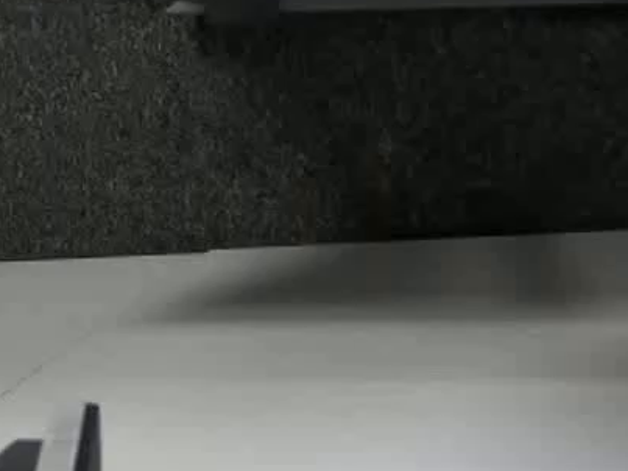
Could you estimate how far point <11, 0> is from the camera in centimeters?
138.6 centimetres
How far away from the viewer does point <438, 423> sit in centimeters?
52.9 centimetres
Which one is deeper in the image, point <77, 354> or point <398, 379>?
Point <77, 354>
I want the depth gap: how far behind point <58, 343> is point <345, 35> in centimeters?
56.7 centimetres
Camera-to-point <236, 211> range in centimeters?
139.0 centimetres
Not the pixel distance, the real one: how far is point <345, 35> from point <77, 354> in centimeters?
70.3 centimetres
What's the length of the vector from point <236, 211> to point <58, 343> in centimeters?
63.7 centimetres
